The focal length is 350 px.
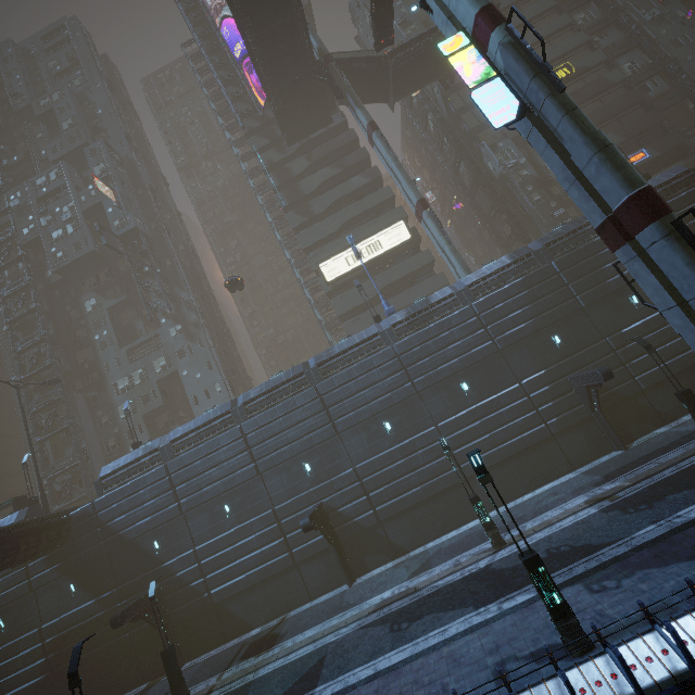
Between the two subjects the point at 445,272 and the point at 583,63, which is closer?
the point at 583,63

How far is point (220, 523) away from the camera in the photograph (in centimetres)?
2334

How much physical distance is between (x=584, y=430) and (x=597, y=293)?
885cm

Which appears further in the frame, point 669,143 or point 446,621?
point 669,143

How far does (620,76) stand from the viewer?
35.7 metres

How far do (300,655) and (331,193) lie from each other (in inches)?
1573

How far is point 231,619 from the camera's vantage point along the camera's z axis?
22078mm

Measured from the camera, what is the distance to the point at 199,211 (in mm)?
74750

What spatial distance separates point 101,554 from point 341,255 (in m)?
32.1

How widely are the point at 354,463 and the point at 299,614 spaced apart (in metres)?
9.12

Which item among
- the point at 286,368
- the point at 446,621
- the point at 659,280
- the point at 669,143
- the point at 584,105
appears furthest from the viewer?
the point at 286,368

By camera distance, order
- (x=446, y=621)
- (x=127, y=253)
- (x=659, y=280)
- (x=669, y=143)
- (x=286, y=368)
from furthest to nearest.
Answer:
1. (x=286, y=368)
2. (x=127, y=253)
3. (x=669, y=143)
4. (x=446, y=621)
5. (x=659, y=280)

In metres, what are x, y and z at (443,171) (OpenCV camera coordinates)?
(13.56, -24.90, 49.03)

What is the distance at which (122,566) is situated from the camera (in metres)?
23.7

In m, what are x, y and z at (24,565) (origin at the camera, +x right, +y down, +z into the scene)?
(-22.88, 15.42, 24.61)

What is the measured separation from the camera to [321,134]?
138ft

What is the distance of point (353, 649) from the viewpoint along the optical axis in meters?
14.3

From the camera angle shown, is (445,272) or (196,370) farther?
(445,272)

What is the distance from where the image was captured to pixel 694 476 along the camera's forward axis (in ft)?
46.7

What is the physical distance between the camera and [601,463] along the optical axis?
20.0m

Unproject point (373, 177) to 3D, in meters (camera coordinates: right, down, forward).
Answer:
(2.92, -19.42, 39.72)

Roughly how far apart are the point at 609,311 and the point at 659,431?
7687 millimetres

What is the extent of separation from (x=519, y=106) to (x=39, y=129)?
230ft
